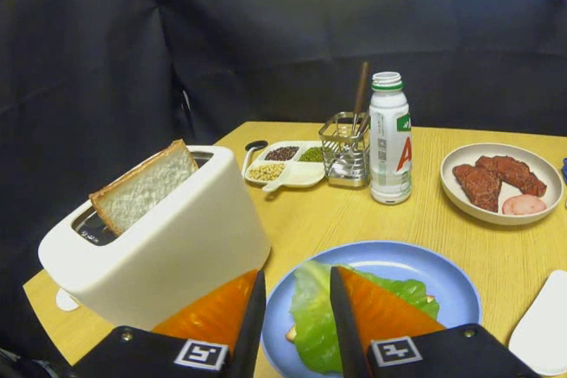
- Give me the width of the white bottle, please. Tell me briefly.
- Close to 57 millimetres.
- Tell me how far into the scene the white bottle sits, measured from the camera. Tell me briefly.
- About 346 millimetres from the camera.
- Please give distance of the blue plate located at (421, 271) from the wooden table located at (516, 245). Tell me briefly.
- It comes to 143 millimetres.
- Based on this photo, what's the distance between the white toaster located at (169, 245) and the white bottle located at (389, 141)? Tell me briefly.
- Roughly 286 millimetres.
